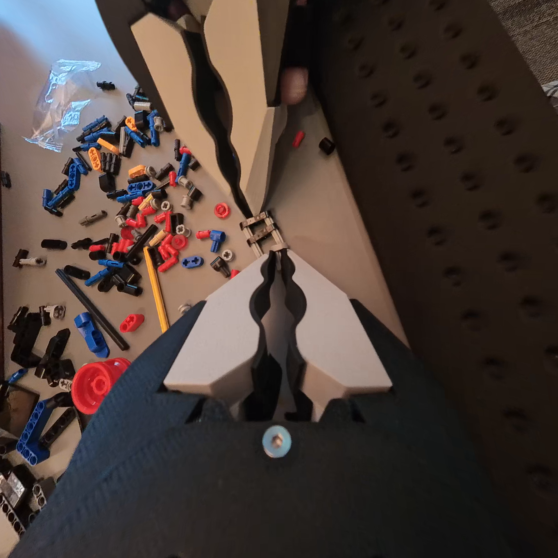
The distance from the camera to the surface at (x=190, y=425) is 5.2 cm.
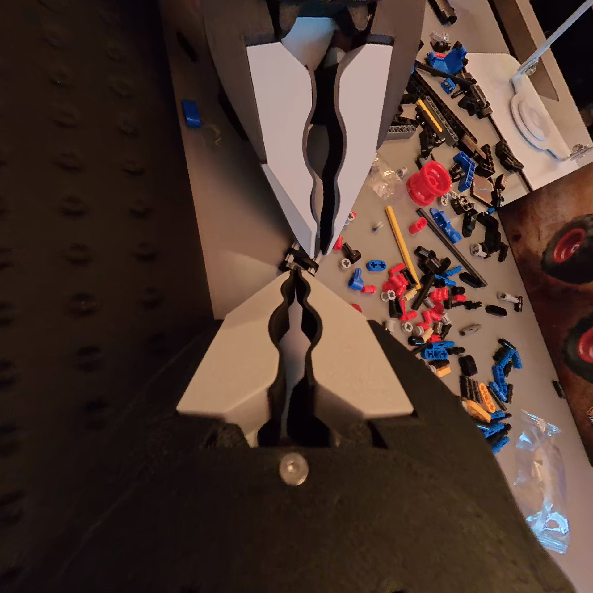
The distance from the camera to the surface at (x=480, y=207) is 26.1 cm.
